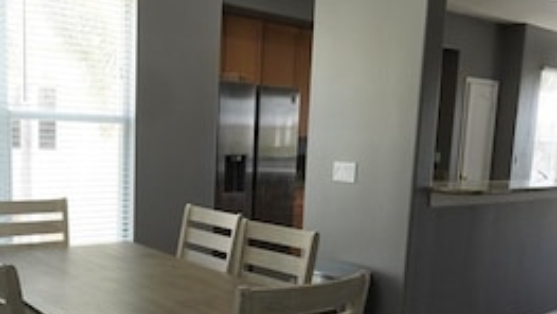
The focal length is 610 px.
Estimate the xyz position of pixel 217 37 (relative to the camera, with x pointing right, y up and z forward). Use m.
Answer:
(-0.47, 0.85, 4.58)

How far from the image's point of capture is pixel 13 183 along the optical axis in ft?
11.7

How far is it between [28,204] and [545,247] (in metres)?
3.33

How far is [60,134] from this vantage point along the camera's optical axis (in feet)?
12.4

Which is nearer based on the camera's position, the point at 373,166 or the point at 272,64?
the point at 373,166

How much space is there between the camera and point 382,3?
11.0 feet

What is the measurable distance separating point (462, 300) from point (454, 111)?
4361 millimetres

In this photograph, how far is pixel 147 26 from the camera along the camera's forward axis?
4160 mm

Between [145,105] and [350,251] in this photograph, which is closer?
[350,251]

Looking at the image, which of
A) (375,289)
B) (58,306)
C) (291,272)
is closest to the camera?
(58,306)

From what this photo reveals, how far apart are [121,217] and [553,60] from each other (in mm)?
6601

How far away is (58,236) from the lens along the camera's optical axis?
316cm

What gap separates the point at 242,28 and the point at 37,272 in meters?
3.56

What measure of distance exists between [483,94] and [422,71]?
5241 millimetres

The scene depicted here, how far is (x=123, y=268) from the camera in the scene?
2.39 metres

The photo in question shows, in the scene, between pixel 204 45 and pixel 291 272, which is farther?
pixel 204 45

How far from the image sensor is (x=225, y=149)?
4.69m

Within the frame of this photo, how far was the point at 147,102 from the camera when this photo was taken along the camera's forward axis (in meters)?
4.18

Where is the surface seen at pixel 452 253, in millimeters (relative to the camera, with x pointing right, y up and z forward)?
(945, -549, 3527)

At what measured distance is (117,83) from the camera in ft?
13.3

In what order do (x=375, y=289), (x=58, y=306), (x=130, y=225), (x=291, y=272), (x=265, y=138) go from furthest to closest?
1. (x=265, y=138)
2. (x=130, y=225)
3. (x=375, y=289)
4. (x=291, y=272)
5. (x=58, y=306)

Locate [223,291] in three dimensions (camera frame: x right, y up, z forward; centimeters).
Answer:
(-20, -47, 211)

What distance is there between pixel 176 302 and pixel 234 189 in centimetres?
286
